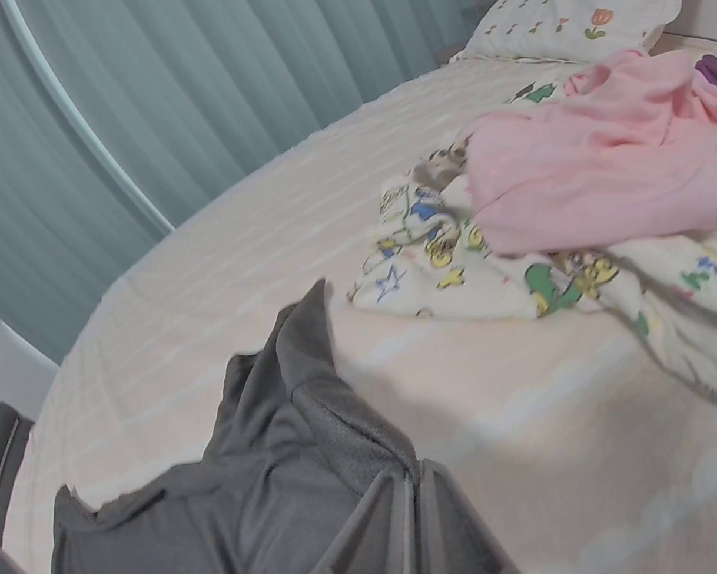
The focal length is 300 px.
Q: What's the camera's distance to the surface at x=156, y=369?
A: 0.363 meters
Q: Estimate the real-world distance between the surface at x=141, y=226 and the surface at x=613, y=174.
A: 1.726 meters
Q: How much distance lies between the surface at x=156, y=369 and the surface at x=456, y=41, point to point?
A: 1.581 meters
Q: need distance the surface at x=185, y=157 to the surface at x=232, y=178
A: 0.233 meters
Q: Depth comparison between the surface at x=456, y=41 and the surface at x=613, y=174: which is farther?
A: the surface at x=456, y=41
Q: Work out which of the surface at x=599, y=233 and the surface at x=185, y=157 is closer to the camera.
A: the surface at x=599, y=233
